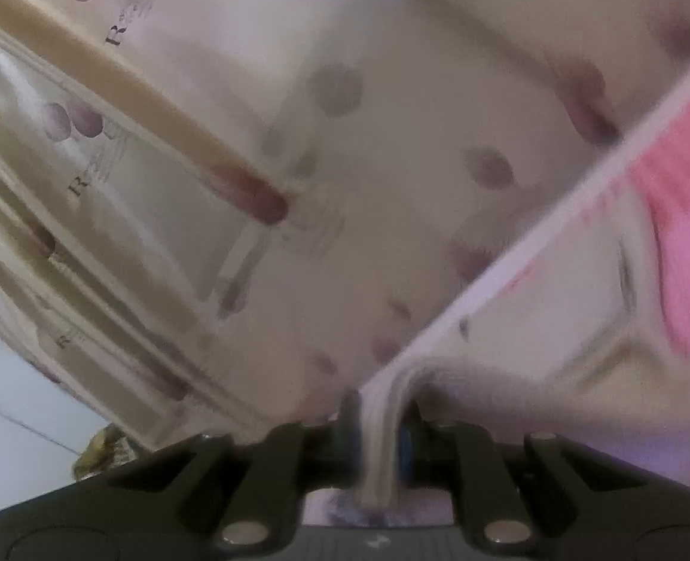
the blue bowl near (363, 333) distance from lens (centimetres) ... blue bowl not visible
pixel of the curtain ... (203, 136)
